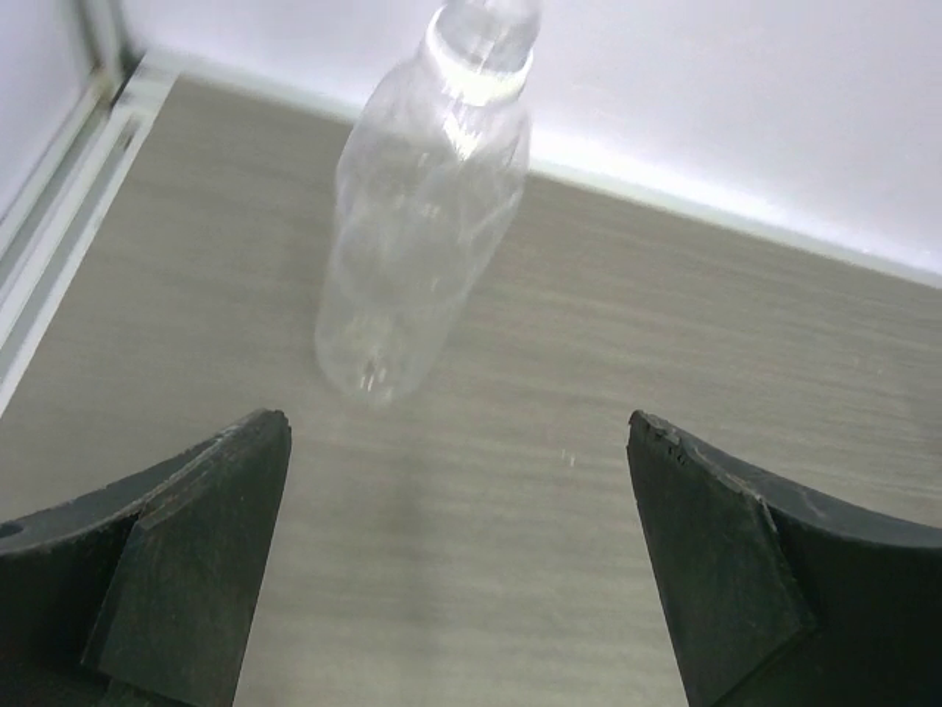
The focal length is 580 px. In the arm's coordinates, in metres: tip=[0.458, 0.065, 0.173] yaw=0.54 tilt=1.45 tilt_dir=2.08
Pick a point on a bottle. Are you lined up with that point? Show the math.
Bottle: pixel (433, 162)
Spot straight below the gripper: (376, 562)
Gap right in the picture ≈ -0.012 m (measured in the arm's xy plane; from this camera angle, the point appears right of the landing spot)
Gap up in the picture ≈ 0.084 m
Picture right, in the arm's axes = (cos(yaw), sin(yaw)) = (cos(0.54), sin(0.54)) = (0.858, 0.514)
Picture up, in the arm's axes = (-sin(yaw), cos(yaw)) = (-0.514, 0.858)
Move = gap right × picture right + gap up × picture up = -0.012 × (0.858, 0.514) + 0.084 × (-0.514, 0.858) = (-0.053, 0.066) m
Goal = tip + move = (0.458, 0.065) + (-0.053, 0.066) = (0.405, 0.131) m
Distance to move = √((-0.053)² + 0.066²) = 0.085 m
Lined up (within 0.02 m)? 0.085 ≥ 0.02, so no
